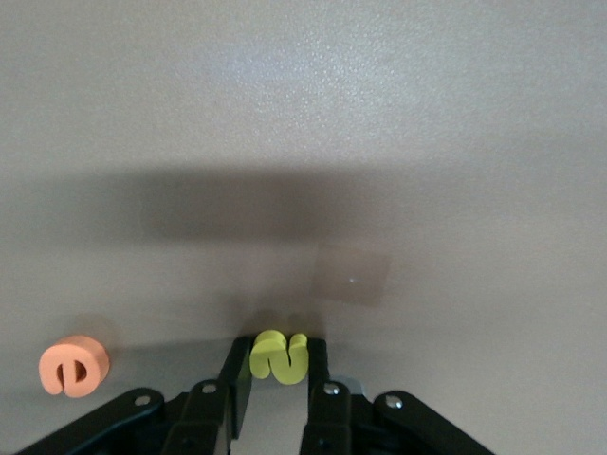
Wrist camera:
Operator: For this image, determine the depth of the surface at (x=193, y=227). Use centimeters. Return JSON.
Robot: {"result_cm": 14.6}
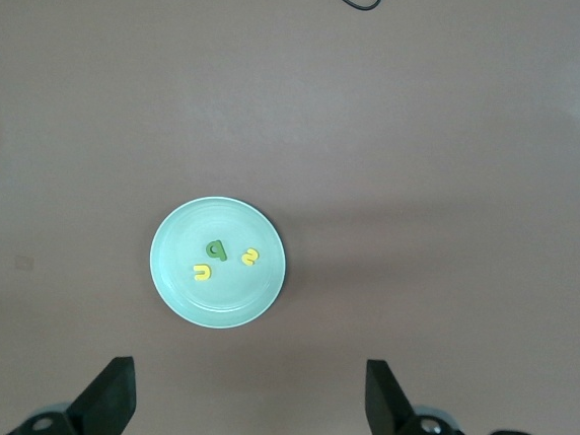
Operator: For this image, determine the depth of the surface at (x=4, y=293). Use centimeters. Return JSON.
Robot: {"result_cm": 60.7}
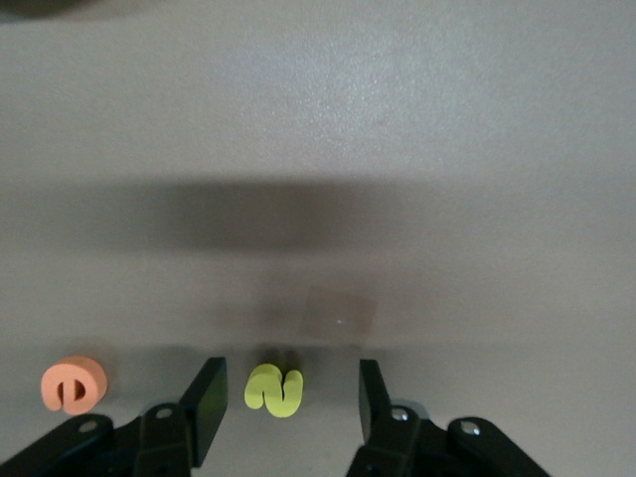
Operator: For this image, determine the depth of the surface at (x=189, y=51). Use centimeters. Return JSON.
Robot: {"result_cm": 14.6}
